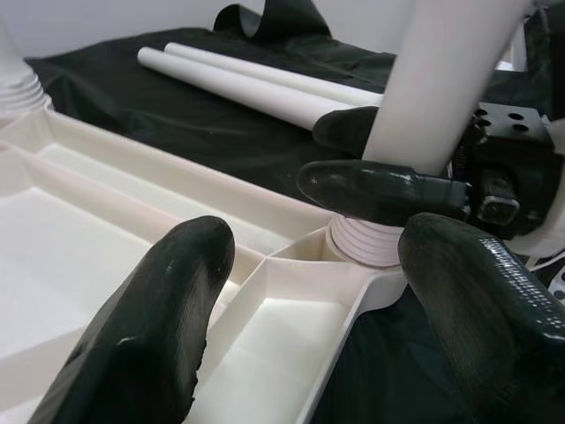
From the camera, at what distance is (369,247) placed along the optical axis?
0.622 ft

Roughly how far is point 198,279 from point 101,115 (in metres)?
0.431

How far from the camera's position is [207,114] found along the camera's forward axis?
0.426m

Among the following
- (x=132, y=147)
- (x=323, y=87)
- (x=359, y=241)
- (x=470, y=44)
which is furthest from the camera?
(x=323, y=87)

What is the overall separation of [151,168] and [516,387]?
265 millimetres

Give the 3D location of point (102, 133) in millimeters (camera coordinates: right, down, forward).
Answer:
(-143, -62, 283)

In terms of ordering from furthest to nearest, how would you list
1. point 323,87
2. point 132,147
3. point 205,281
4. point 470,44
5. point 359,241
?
point 323,87 > point 132,147 > point 359,241 > point 470,44 > point 205,281

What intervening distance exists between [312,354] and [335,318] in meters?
0.028

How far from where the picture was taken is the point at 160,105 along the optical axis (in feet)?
1.446

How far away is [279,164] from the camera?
13.94 inches

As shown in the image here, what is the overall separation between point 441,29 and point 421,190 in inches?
2.42

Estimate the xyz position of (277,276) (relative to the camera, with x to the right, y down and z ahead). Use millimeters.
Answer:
(-4, 38, 212)

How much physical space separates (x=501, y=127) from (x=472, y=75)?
0.027m

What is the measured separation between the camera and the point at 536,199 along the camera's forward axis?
0.474ft

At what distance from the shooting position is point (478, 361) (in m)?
0.067

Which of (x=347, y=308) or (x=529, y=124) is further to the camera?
(x=347, y=308)

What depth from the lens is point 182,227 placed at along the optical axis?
87 millimetres

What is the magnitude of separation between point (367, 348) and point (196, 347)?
165mm

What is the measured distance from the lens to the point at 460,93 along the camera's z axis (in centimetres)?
14.3

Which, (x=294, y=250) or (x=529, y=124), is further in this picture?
(x=294, y=250)

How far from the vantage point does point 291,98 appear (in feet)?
1.260

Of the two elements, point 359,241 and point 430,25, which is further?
point 359,241

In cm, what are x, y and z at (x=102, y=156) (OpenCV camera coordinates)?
(-14.9, -4.6, 29.5)
